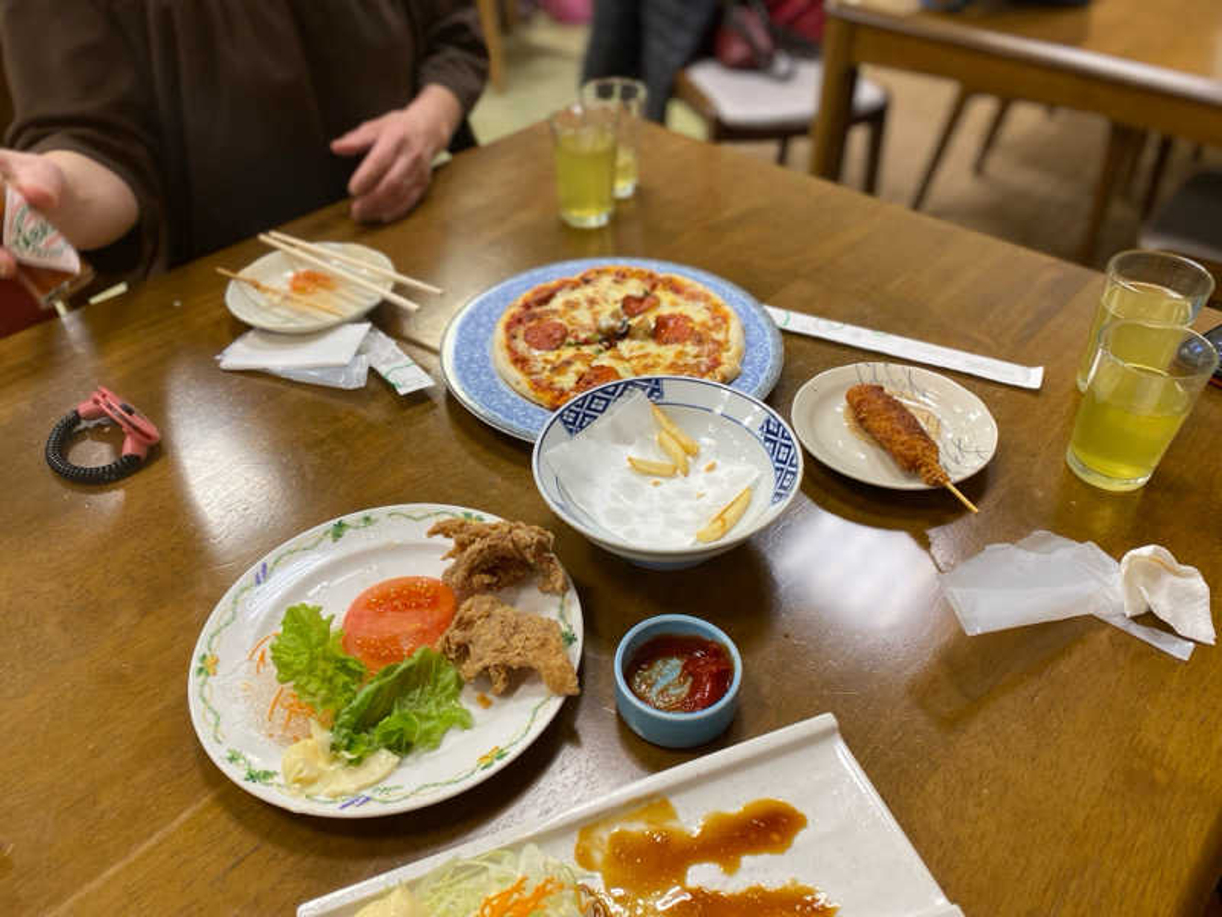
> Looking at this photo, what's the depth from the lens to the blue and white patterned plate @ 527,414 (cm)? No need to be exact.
~82 cm
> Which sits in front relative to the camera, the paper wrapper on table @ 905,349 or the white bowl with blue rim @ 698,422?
the white bowl with blue rim
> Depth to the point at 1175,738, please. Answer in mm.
~623 mm
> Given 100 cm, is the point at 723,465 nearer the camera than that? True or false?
true
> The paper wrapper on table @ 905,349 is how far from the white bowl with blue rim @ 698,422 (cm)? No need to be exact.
~22 cm
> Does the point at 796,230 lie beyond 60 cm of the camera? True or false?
true
